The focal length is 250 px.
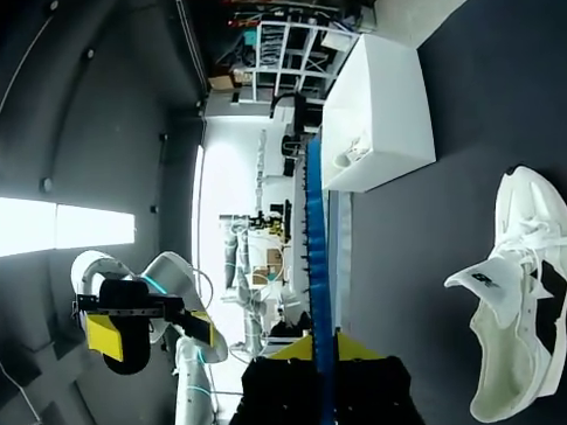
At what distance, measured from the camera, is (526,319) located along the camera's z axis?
0.11 m

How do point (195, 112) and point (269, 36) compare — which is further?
point (195, 112)

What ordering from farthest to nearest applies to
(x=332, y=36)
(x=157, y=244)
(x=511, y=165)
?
(x=157, y=244) → (x=332, y=36) → (x=511, y=165)

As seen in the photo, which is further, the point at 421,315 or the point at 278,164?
the point at 278,164

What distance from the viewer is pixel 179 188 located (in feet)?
15.54

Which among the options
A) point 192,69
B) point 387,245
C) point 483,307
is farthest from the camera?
point 192,69

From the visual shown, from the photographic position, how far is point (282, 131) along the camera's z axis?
4763 millimetres

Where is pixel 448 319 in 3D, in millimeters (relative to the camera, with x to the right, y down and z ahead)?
(285, 184, 328)

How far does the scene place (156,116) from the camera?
160.58 inches

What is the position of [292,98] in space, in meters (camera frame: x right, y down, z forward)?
(0.082, -1.766, 3.516)

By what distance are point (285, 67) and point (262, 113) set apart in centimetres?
125.0

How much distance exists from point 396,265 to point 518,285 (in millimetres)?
418

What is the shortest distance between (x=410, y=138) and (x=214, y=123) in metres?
5.17

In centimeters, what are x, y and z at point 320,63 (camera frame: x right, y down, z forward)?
(53.9, -271.4, 381.8)

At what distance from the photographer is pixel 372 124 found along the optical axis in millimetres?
388

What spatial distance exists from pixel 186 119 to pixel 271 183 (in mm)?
2655

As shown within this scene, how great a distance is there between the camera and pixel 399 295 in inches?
20.02

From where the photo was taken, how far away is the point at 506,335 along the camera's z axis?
139mm

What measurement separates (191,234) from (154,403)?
11.496 feet

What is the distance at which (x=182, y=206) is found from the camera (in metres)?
4.73

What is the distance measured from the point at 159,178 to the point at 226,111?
1.94 meters

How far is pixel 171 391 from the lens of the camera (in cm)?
395.7

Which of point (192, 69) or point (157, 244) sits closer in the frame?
point (192, 69)
